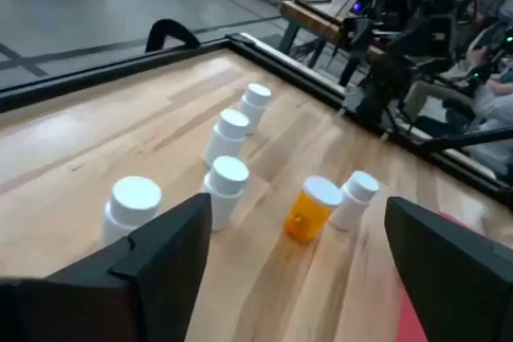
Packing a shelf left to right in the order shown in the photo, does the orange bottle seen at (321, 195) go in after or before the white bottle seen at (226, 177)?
After
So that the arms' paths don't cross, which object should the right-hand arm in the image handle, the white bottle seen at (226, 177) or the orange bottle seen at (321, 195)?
The orange bottle
